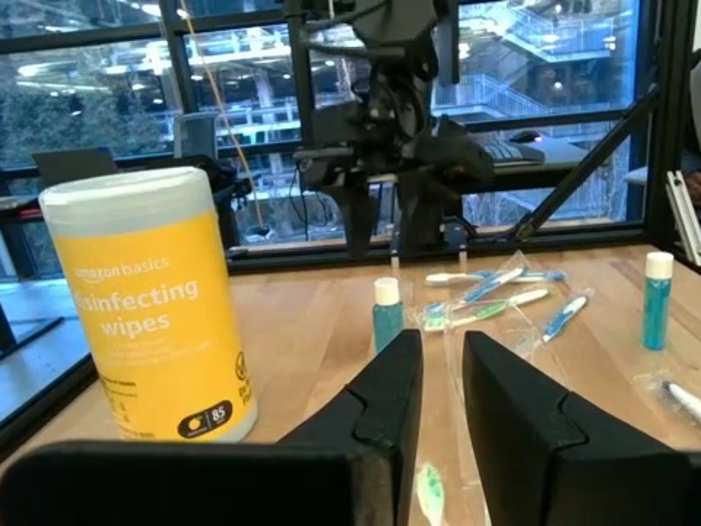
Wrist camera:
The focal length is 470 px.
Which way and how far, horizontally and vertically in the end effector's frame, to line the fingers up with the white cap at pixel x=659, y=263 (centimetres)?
Right: 23.2 cm, down: 8.9 cm
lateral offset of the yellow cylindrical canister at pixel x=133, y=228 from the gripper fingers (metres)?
Left: 0.176 m
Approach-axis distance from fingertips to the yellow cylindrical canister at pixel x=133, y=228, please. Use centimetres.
About 18.9 cm
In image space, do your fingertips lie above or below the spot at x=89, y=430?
Above
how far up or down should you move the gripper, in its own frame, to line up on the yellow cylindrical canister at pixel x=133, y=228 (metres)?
Down: 0.022 m
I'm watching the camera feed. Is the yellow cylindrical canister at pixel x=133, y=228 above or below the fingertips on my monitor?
Above
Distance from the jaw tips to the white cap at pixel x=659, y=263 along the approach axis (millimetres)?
About 313 mm
